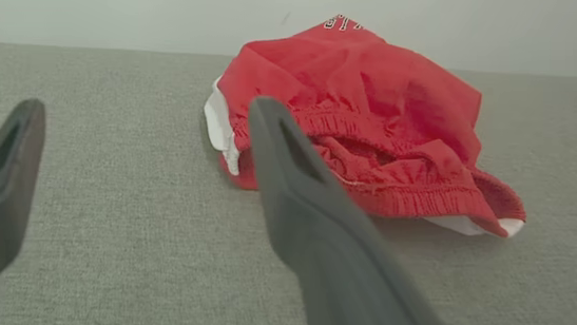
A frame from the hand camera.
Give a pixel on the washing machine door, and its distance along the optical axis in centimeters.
No washing machine door visible
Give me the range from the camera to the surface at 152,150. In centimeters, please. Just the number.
33.8
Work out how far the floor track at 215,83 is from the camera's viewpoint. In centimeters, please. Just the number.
Not in frame
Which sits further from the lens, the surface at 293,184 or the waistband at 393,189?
waistband at 393,189
